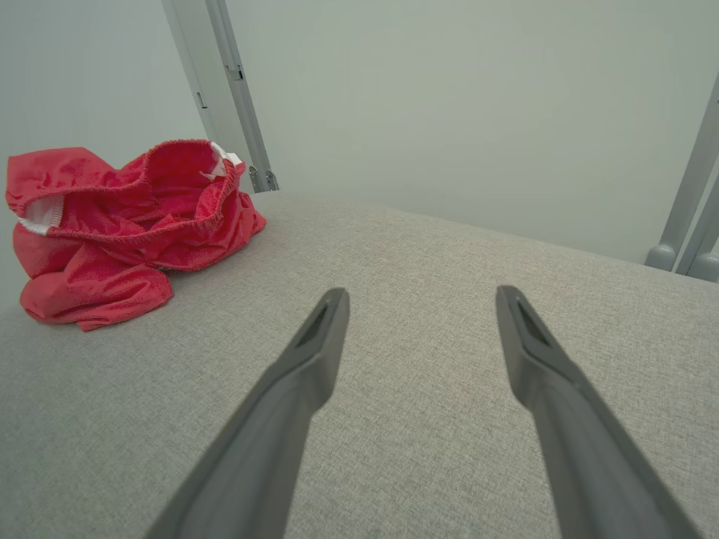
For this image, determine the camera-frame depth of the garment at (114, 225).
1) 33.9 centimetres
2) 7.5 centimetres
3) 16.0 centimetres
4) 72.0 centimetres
1) 33.9 centimetres
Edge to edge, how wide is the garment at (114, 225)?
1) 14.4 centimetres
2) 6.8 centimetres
1) 14.4 centimetres
